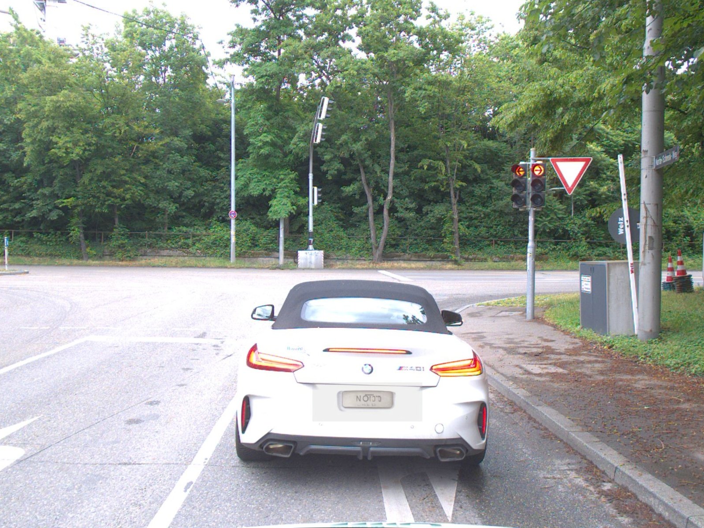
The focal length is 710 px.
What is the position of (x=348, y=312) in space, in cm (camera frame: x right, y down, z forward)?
(-2, 32, 494)

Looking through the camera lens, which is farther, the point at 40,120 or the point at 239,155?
the point at 239,155

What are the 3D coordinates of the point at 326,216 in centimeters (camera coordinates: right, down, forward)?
(-148, -263, 4104)

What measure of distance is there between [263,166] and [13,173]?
45.0 feet

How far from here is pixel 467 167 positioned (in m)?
42.4

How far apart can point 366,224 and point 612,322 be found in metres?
29.7

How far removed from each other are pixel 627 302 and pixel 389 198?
2785 cm

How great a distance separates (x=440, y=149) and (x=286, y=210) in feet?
30.8

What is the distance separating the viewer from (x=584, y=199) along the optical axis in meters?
41.7

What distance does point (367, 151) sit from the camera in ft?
132

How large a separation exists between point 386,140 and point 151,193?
534 inches

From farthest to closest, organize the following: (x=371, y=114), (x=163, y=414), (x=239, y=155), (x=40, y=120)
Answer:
(x=239, y=155) > (x=371, y=114) > (x=40, y=120) > (x=163, y=414)

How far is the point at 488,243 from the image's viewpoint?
41.7 m

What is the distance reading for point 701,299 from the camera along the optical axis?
1703cm

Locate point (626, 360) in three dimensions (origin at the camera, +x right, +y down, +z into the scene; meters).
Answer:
(3.81, 1.27, 9.88)

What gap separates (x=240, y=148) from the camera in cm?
4453

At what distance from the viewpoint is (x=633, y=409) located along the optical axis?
683cm

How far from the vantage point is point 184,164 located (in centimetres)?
3992

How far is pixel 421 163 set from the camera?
129 ft

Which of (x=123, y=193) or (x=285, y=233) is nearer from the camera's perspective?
(x=123, y=193)

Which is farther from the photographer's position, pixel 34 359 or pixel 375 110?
pixel 375 110

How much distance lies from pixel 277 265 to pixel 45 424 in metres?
32.6

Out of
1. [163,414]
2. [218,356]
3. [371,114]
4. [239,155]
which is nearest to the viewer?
[163,414]
